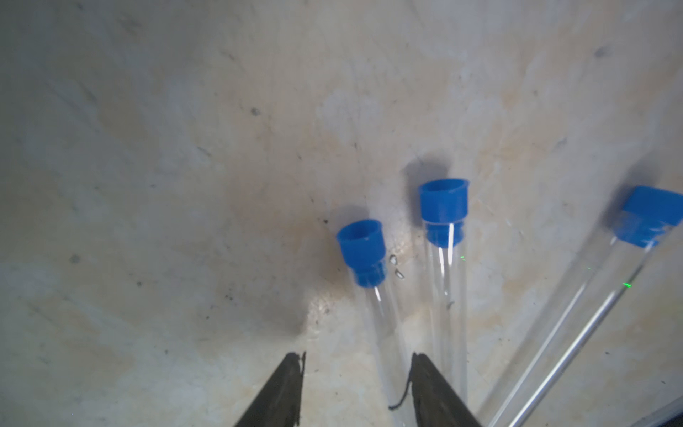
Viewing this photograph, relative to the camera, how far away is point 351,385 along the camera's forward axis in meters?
0.111

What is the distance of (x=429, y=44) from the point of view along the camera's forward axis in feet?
0.228

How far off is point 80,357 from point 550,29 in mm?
193

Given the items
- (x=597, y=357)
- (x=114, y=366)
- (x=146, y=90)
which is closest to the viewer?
(x=146, y=90)

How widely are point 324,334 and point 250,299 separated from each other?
33 millimetres

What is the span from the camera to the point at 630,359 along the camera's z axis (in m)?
0.129

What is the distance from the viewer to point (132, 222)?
0.253 feet

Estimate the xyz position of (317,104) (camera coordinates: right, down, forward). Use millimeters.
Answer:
(-9, -34, 72)

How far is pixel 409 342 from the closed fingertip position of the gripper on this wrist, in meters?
0.029

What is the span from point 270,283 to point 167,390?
2.62 inches

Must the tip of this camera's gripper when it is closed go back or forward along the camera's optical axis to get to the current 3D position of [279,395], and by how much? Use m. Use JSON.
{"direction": "back", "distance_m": 0.026}

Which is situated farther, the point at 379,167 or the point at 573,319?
the point at 573,319

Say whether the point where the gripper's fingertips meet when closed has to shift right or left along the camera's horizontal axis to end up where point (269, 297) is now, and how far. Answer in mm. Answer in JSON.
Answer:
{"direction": "left", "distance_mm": 31}

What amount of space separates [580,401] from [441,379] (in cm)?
13.0

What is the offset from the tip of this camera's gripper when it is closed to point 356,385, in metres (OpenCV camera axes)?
(0.003, 0.019, 0.017)

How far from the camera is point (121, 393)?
9.9 cm

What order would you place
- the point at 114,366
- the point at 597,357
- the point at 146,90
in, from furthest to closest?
the point at 597,357 > the point at 114,366 > the point at 146,90

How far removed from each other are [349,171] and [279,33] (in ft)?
0.132

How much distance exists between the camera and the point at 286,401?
0.073 meters

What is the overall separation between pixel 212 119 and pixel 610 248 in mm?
160

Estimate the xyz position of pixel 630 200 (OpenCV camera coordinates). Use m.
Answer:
(0.111, -0.010, 0.094)

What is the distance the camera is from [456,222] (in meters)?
0.084

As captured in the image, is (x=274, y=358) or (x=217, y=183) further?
(x=274, y=358)

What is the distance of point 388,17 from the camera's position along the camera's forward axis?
6.6cm

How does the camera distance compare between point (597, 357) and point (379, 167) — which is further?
point (597, 357)

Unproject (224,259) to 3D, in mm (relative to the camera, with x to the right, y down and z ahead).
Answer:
(-44, 11, 84)

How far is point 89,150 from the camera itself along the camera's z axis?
69 mm
